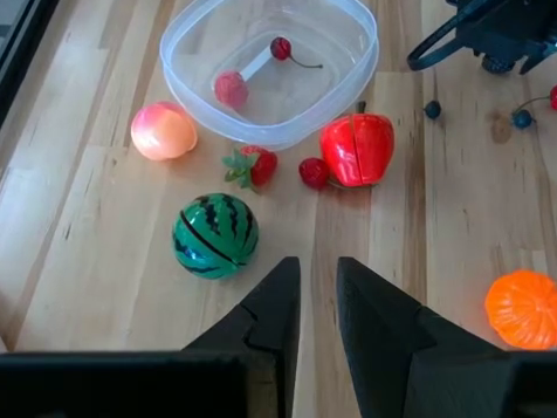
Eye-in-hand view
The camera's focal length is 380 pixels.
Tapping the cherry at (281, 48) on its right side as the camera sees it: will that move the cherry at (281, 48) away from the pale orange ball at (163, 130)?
no

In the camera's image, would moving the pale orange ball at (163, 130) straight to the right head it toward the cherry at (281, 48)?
yes

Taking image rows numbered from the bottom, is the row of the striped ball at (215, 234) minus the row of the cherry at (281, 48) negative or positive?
negative

